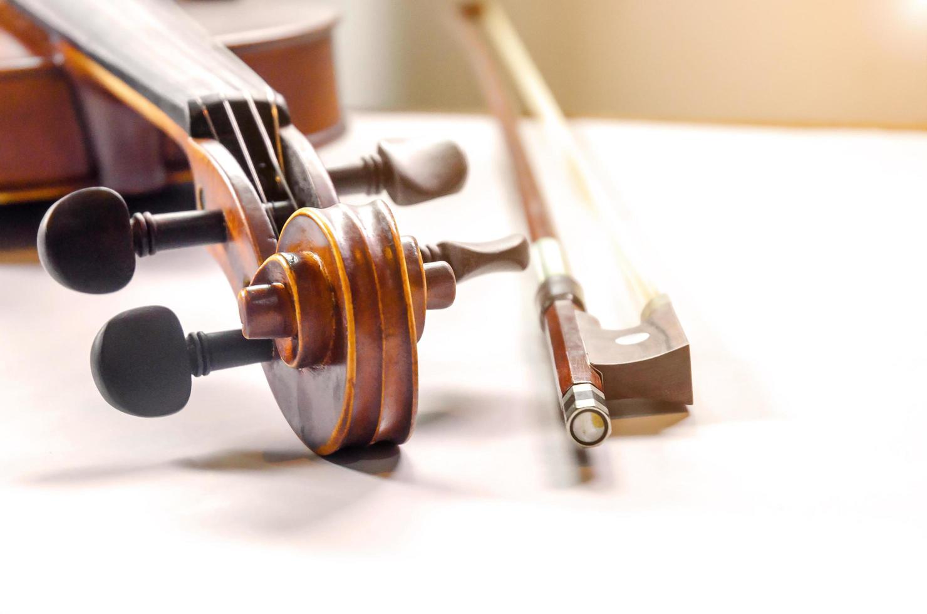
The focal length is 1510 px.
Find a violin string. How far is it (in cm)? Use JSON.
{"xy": [243, 148], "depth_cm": 33.3}
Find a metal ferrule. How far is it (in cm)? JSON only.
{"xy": [586, 415], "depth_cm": 29.7}
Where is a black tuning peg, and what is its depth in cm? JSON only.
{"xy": [113, 237], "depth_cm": 31.3}
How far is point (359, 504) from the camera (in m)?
0.296
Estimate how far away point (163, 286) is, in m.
0.419
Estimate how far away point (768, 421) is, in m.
0.329
